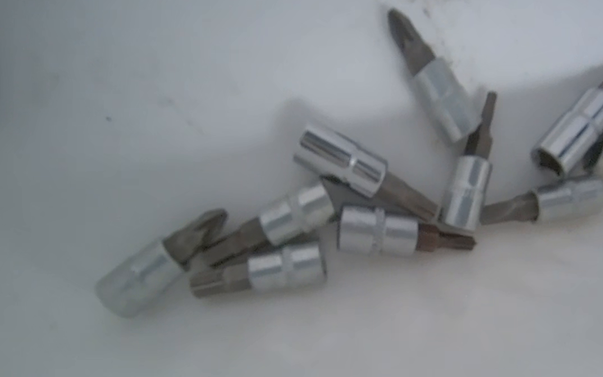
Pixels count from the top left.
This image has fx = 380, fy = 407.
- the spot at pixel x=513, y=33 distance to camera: 101 millimeters.
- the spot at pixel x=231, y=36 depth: 107 millimeters.
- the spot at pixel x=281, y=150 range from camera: 104 millimeters.
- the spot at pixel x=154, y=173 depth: 107 millimeters.
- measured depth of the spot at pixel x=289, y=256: 96 millimeters.
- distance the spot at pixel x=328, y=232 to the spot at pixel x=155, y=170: 46 millimeters.
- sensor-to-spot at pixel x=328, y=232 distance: 101 millimeters.
